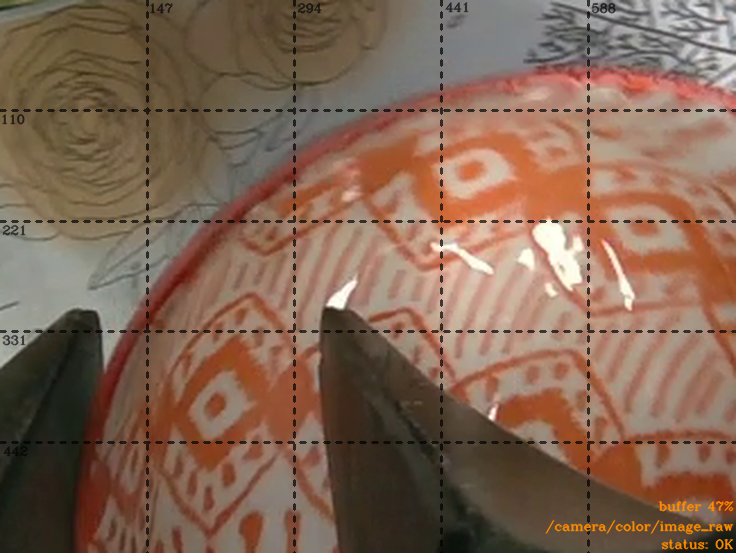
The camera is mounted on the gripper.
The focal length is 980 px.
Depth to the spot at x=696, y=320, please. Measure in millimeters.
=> 138 mm
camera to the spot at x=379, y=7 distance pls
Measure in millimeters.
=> 166 mm
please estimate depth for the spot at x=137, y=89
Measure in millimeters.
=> 163 mm
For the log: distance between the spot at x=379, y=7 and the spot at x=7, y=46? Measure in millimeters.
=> 63 mm
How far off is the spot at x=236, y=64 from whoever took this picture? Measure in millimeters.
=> 165 mm
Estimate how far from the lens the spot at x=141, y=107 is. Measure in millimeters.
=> 164 mm
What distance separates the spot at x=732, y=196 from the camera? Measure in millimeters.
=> 133 mm
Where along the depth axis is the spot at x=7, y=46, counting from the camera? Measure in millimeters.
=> 156 mm
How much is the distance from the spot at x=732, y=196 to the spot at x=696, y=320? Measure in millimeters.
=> 17 mm
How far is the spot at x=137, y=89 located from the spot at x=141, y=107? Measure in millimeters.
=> 3 mm
